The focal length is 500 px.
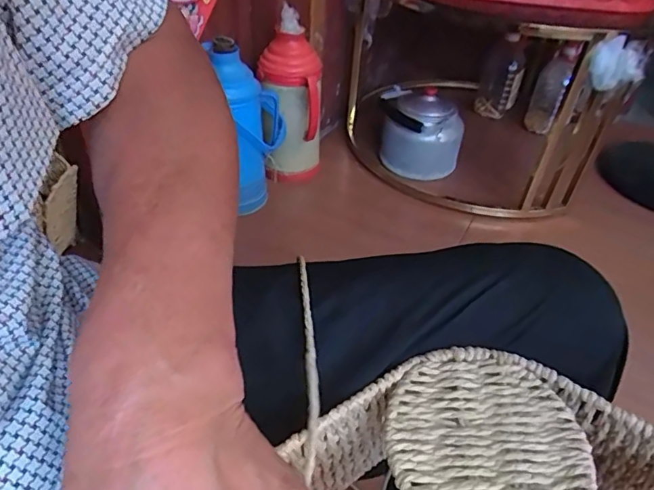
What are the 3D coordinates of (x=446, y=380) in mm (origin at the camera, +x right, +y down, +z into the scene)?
(75, 85, 312)

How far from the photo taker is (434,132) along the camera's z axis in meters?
1.25

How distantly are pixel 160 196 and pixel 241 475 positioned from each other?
0.12 meters

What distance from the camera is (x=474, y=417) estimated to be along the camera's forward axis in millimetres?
296

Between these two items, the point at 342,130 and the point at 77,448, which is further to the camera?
the point at 342,130

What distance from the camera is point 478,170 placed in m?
1.49

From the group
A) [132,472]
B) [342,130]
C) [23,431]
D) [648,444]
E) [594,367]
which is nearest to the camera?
[132,472]

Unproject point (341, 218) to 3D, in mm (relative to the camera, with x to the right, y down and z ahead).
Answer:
(36, -66, 1236)

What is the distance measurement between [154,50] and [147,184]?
9.8 centimetres

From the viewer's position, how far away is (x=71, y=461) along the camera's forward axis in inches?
6.86

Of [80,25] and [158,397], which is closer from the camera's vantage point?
[158,397]

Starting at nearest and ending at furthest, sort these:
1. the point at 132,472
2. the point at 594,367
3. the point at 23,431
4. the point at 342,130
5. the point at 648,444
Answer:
1. the point at 132,472
2. the point at 23,431
3. the point at 648,444
4. the point at 594,367
5. the point at 342,130

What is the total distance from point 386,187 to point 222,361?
112.9cm

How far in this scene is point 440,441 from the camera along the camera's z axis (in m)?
0.29

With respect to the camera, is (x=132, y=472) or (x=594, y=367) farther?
(x=594, y=367)

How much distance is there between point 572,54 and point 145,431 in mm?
1544

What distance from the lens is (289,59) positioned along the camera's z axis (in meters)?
1.09

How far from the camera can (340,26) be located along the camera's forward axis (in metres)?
1.33

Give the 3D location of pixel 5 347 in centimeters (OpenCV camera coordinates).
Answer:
(-15.2, 4.8, 23.5)

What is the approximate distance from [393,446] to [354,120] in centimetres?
126.5

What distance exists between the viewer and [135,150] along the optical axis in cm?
24.3

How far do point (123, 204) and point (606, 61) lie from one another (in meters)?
1.02

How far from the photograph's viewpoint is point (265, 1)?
1.10 meters
